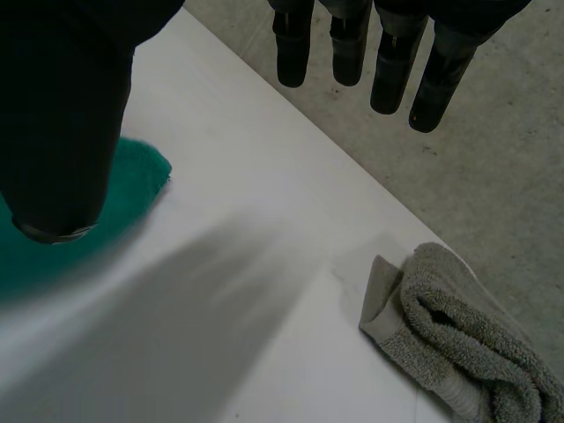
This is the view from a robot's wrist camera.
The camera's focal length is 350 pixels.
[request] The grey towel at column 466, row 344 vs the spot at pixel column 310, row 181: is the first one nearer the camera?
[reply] Yes
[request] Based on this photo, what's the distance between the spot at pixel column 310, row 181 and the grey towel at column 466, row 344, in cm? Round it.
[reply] Approximately 27cm.
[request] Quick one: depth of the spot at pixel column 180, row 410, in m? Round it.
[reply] Maybe 0.18m.
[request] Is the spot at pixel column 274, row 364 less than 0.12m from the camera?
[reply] No
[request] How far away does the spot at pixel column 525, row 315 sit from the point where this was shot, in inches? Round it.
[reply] Roughly 26in.
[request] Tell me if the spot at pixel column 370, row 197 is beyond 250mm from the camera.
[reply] Yes
